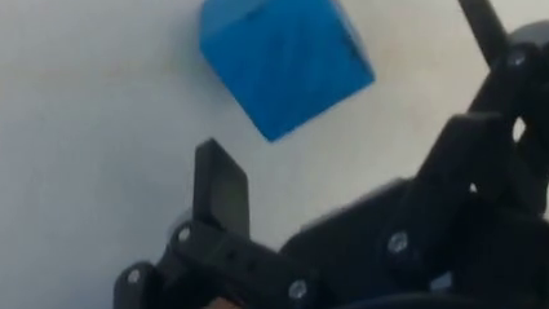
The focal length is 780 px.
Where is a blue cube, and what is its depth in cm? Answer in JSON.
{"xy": [278, 39], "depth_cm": 28.1}
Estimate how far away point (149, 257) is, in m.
0.39
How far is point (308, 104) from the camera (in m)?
0.29
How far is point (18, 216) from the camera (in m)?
0.38
